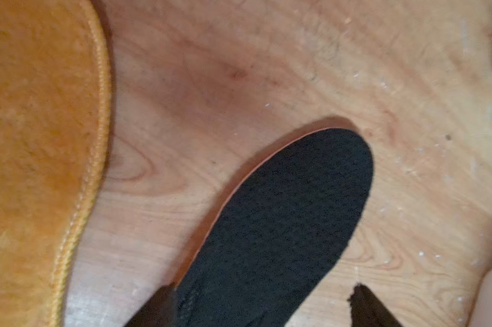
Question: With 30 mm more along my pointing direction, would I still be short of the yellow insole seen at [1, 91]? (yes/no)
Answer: yes

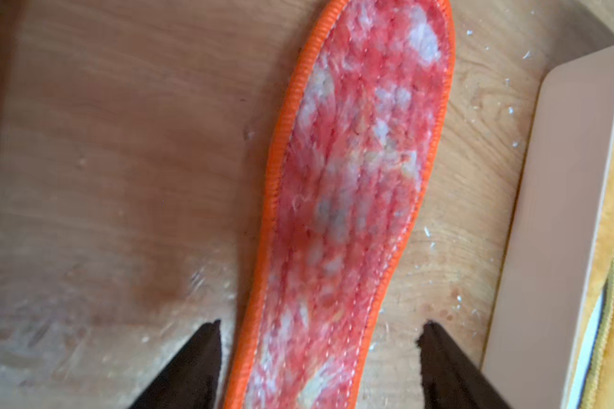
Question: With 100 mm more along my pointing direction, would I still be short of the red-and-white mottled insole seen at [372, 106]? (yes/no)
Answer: no

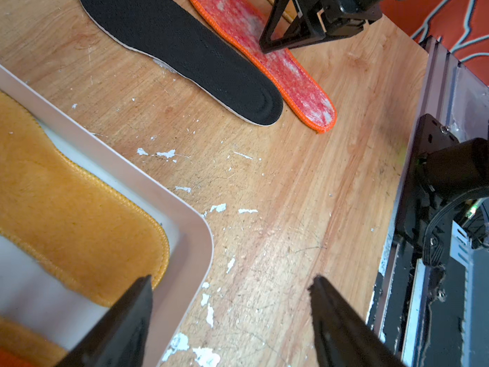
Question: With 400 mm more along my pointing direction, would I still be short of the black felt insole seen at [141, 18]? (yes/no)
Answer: no

